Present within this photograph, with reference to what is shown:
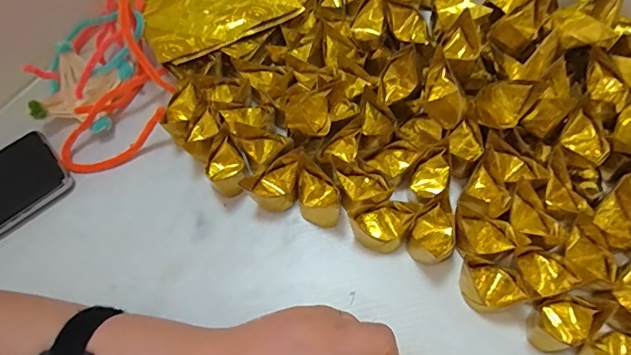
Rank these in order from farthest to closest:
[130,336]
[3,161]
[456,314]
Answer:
[3,161] → [456,314] → [130,336]

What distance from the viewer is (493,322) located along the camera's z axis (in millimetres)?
350

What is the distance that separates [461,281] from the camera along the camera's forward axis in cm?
36.3

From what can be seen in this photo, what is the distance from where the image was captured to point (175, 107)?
17.37 inches

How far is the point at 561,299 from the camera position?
337 millimetres

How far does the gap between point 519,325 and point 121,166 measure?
367 millimetres

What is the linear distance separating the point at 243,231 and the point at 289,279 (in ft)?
0.19

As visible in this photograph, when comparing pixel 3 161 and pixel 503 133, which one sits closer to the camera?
pixel 503 133

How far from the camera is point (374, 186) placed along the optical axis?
0.39m

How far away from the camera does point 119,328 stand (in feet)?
0.99

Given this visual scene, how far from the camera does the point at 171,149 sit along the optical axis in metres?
0.45

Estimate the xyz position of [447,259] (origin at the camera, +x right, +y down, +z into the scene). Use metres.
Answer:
(0.105, 0.065, 0.371)

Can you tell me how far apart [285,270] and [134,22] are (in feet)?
0.93

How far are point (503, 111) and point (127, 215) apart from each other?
1.102 feet

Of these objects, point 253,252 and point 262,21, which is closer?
point 253,252

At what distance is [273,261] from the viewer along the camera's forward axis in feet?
1.25

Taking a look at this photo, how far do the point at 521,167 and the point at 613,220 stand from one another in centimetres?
7.8

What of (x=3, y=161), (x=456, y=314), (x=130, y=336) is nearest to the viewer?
(x=130, y=336)

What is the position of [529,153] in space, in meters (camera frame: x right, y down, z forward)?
(0.180, -0.020, 0.393)

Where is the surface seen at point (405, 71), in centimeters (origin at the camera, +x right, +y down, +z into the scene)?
(7.9, -9.3, 41.1)

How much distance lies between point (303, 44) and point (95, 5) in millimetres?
301

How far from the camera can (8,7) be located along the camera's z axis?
49.0 centimetres

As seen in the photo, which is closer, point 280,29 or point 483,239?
point 483,239
